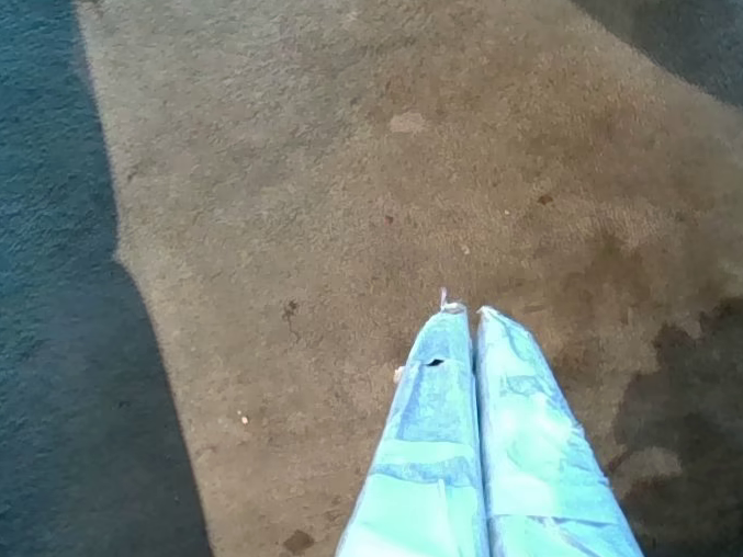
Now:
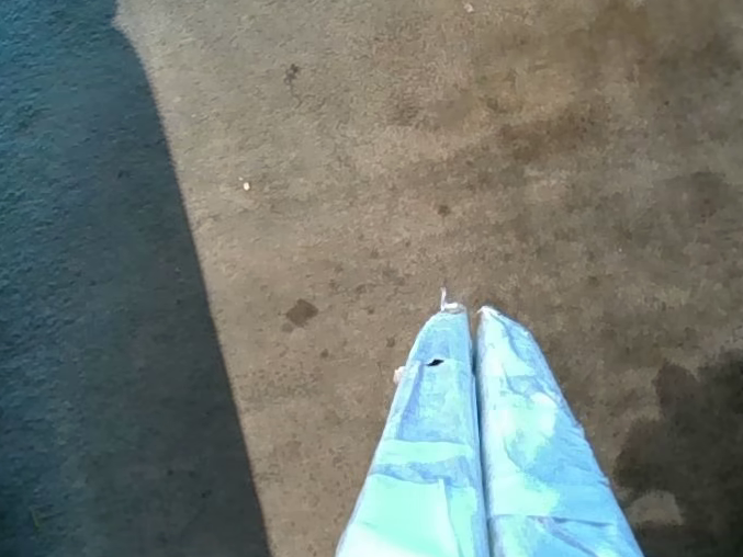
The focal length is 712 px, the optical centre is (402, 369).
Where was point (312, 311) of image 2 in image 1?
[309, 542]
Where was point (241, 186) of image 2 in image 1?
[240, 419]
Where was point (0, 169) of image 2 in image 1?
[2, 397]
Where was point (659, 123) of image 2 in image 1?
[651, 365]
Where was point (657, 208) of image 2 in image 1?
[649, 448]
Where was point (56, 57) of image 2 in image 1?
[57, 289]
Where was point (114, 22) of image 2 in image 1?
[115, 256]
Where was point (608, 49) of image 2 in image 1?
[602, 293]
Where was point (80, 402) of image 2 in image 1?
out of view
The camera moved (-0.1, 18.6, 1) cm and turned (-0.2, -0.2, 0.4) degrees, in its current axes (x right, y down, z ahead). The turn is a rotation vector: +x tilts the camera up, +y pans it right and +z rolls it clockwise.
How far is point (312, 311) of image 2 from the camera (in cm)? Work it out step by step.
Match in image 1: (309, 542)
Lens distortion: small
With the camera's turn undone = (309, 542) rotated by (0.2, 0.2, -0.4) degrees = (313, 540)
Shift in y = 540 − 311 = 229 px
Pixels from centre = 540 − 369 = 171 px
Depth = (focal length × move down − pixels from centre × move ahead) ÷ shift = (712 × 18.6 − 171 × 1) ÷ 229 = (13243.2 − 171) ÷ 229 = 13072.2 ÷ 229 = 57.1 cm
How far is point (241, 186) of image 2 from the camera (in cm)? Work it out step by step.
Match in image 1: (240, 419)
Lens distortion: small
With the camera's turn undone = (240, 419) rotated by (0.2, 0.2, -0.4) degrees = (243, 418)
Shift in y = 418 − 186 = 232 px
Pixels from centre = 418 − 369 = 49 px
Depth = (focal length × move down − pixels from centre × move ahead) ÷ shift = (712 × 18.6 − 49 × 1) ÷ 232 = (13243.2 − 49) ÷ 232 = 13194.2 ÷ 232 = 56.9 cm
